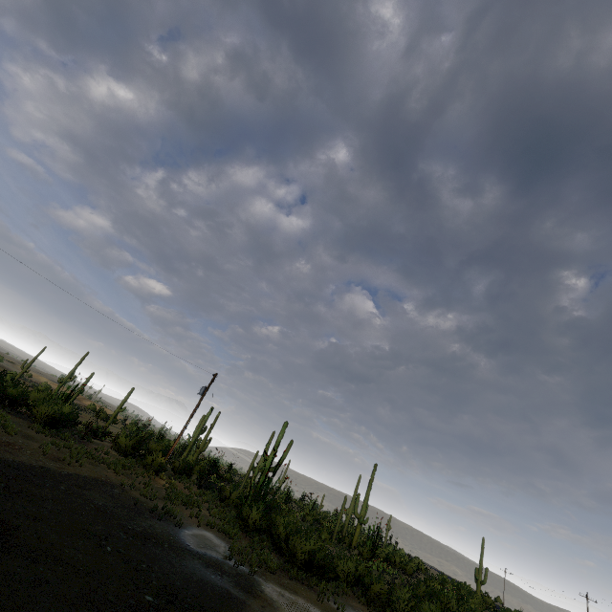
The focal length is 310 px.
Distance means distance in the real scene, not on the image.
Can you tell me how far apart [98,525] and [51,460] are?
679 centimetres

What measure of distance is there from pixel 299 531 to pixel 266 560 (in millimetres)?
7294

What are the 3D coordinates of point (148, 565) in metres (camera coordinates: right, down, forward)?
(-4.06, 6.70, 7.90)

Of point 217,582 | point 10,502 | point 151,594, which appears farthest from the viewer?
point 217,582

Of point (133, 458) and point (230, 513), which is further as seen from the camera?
point (133, 458)

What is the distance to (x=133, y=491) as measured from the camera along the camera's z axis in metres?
15.0

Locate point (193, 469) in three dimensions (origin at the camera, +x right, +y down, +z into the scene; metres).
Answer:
(-9.61, 13.94, 26.17)

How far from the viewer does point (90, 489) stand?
12.0 metres

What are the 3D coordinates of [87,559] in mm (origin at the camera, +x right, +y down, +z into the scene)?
(-4770, 5542, 6680)

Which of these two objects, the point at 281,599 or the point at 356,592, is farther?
the point at 356,592

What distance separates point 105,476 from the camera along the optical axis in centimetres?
1514

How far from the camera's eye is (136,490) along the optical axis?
1574cm

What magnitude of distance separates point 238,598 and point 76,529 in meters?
4.88

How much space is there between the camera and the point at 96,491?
39.2 ft

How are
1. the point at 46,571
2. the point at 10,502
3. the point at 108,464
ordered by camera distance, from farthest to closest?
the point at 108,464, the point at 10,502, the point at 46,571

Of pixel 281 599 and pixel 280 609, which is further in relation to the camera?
pixel 281 599

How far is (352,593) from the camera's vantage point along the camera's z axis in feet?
55.8

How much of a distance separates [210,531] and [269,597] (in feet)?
19.4

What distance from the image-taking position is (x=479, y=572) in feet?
132

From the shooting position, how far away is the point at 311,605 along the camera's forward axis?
453 inches

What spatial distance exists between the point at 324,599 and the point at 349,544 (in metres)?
29.0

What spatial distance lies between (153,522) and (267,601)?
516 centimetres

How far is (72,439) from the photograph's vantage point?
18203mm
